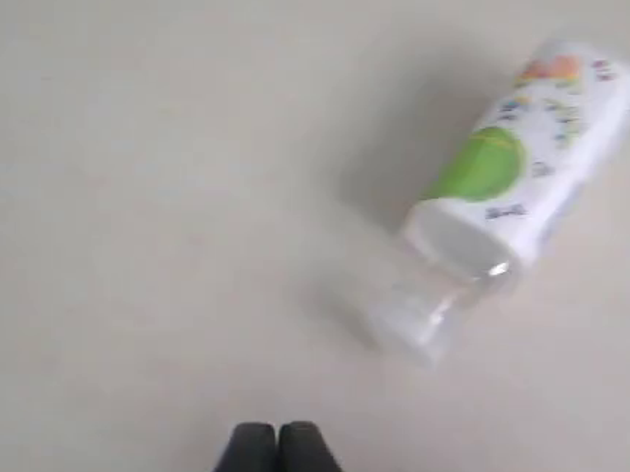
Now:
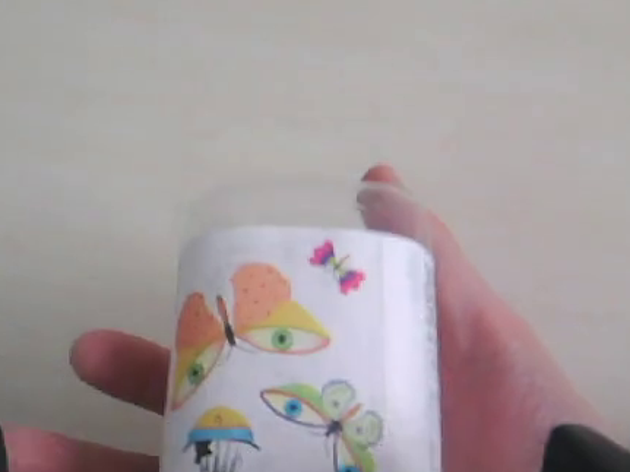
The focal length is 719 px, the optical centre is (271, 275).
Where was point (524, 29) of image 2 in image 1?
out of view
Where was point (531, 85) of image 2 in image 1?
out of view
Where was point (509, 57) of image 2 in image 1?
out of view
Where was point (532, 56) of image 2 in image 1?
out of view
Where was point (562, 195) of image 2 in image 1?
out of view
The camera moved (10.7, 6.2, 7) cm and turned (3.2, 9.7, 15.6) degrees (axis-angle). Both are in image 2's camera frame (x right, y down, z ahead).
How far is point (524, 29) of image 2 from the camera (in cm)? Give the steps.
Same point in image 1: out of view, so can't triangulate
Depth by eye ≈ 32.7 cm
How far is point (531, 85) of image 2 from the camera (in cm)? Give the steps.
Same point in image 1: out of view, so can't triangulate
Depth by eye ≈ 31.7 cm
